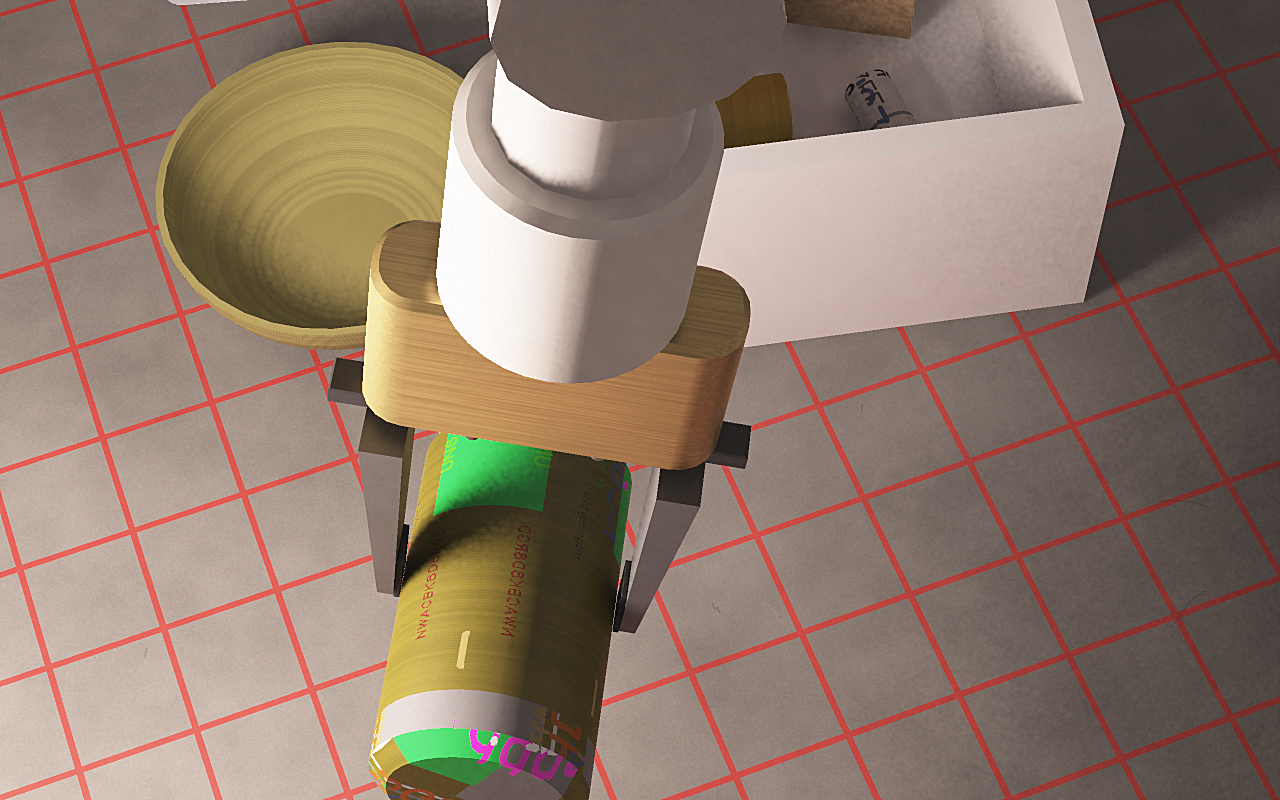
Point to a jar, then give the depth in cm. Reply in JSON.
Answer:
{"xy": [502, 625], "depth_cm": 76.4}

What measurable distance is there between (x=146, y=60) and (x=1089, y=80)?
41.7cm

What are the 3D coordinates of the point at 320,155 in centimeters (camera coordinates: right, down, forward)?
(-13.4, -10.2, 111.9)

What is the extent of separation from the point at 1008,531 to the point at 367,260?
284 mm

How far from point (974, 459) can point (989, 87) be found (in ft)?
0.596

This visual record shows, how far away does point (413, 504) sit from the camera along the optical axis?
3.425 ft

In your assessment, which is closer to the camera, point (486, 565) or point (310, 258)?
point (486, 565)

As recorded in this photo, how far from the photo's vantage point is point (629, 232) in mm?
601

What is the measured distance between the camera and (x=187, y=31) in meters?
1.167

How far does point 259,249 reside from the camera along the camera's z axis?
3.612 ft

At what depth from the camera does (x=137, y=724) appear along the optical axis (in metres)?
0.998

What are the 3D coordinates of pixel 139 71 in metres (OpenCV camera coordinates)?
(-0.217, -0.142, 1.156)

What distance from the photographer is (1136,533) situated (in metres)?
1.032

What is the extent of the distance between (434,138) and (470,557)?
367mm

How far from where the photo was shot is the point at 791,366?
1.074 m

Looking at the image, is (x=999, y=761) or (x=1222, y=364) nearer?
(x=999, y=761)

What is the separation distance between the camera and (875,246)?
40.53 inches

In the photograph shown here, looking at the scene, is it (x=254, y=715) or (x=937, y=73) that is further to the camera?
(x=937, y=73)
